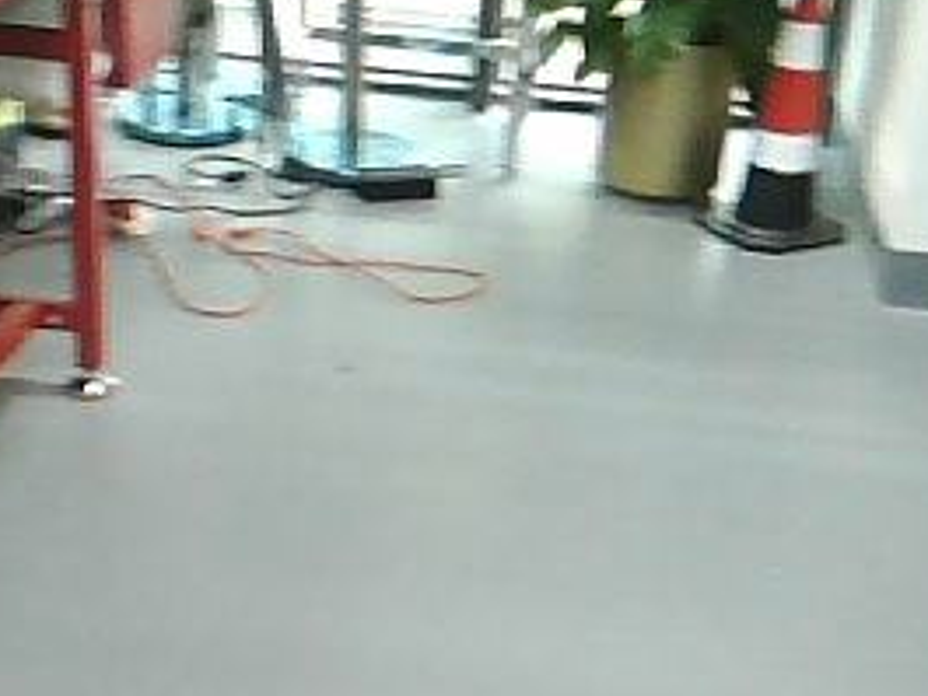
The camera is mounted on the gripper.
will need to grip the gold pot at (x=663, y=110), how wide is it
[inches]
9.3 in
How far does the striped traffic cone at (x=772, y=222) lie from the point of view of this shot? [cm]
335.4 cm
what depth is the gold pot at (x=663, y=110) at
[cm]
344.4 cm
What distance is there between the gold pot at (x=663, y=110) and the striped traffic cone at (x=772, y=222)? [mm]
323 mm
